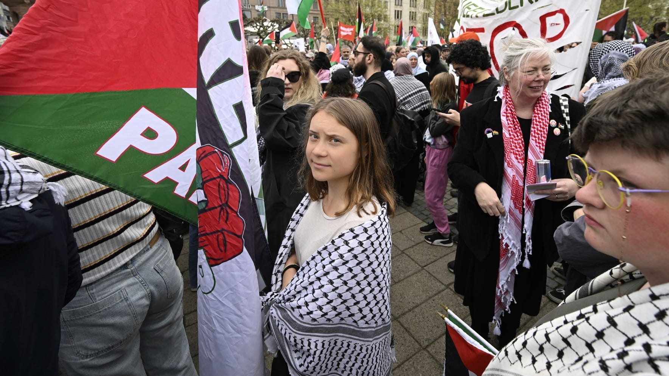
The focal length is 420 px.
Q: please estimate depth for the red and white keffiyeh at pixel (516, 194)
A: 171.6 centimetres
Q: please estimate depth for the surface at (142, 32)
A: 122.6 centimetres
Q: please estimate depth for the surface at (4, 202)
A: 101.3 centimetres
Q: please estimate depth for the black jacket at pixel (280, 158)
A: 198.4 centimetres
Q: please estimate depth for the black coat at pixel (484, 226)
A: 180.2 centimetres
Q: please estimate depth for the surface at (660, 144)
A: 74.5 centimetres
